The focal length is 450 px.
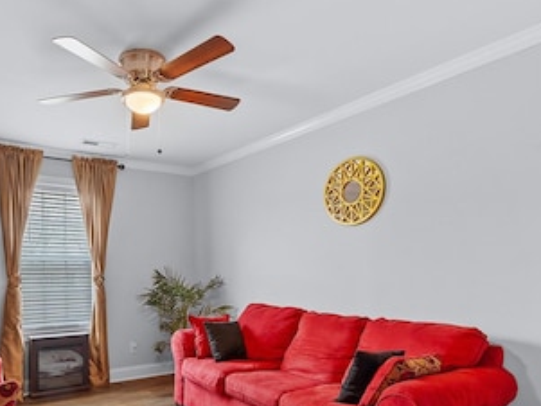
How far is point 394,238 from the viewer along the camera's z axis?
3741mm

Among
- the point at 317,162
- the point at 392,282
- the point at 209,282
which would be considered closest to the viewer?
the point at 392,282

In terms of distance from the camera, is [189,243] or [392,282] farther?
[189,243]

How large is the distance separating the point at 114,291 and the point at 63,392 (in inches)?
49.5

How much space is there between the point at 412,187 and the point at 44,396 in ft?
12.8

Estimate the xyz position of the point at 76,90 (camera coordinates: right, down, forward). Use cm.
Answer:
(-147, -84, 323)

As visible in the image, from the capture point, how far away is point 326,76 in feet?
11.5

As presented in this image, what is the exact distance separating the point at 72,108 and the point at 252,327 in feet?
8.06

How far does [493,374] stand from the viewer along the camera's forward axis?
109 inches

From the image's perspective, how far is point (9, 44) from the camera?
8.29 ft

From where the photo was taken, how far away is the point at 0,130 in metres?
3.93

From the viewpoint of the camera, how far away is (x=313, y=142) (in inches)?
176

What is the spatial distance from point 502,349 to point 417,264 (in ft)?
2.62

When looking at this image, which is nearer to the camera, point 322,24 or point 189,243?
point 322,24

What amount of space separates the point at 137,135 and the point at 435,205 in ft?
8.95

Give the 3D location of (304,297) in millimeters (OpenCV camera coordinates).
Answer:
(276, 920, 4384)

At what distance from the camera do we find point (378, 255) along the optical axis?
12.6 feet

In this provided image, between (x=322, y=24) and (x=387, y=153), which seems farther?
(x=387, y=153)

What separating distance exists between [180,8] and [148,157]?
118 inches

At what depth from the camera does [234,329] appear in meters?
3.88

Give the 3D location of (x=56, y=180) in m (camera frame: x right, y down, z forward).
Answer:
(-2.39, -0.26, 4.65)

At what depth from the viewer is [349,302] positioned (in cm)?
401

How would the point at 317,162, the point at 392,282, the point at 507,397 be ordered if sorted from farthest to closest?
1. the point at 317,162
2. the point at 392,282
3. the point at 507,397
